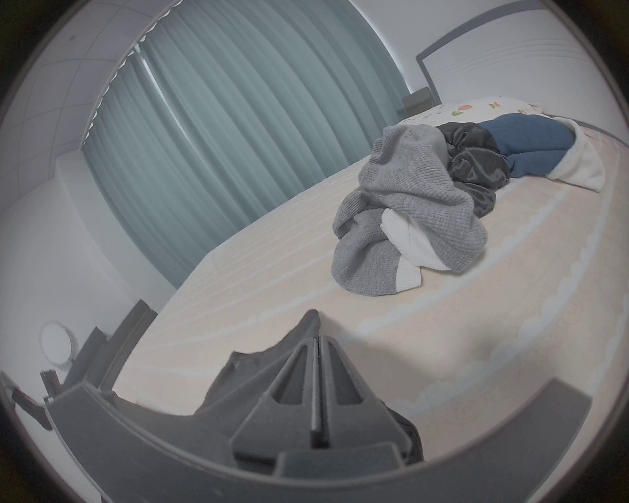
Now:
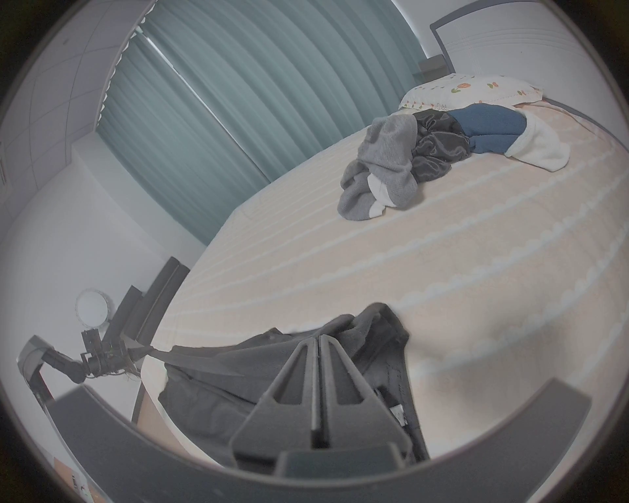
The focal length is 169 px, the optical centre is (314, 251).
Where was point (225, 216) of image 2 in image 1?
[199, 260]
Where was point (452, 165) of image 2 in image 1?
[496, 195]
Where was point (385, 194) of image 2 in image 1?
[423, 245]
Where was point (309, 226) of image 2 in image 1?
[285, 296]
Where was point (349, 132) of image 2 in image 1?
[333, 171]
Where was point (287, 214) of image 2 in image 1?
[257, 269]
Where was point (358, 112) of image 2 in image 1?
[341, 150]
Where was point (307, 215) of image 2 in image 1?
[283, 276]
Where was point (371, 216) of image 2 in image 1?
[398, 289]
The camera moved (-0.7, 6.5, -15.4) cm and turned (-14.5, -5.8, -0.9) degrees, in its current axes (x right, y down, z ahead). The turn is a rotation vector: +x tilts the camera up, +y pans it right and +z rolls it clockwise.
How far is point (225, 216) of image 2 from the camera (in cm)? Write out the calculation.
Same point in image 1: (199, 260)
Lens distortion: too large to triangulate
Depth ≈ 183.6 cm
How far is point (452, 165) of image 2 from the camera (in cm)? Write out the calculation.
Same point in image 1: (496, 195)
Lens distortion: too large to triangulate
Depth ≈ 26.6 cm
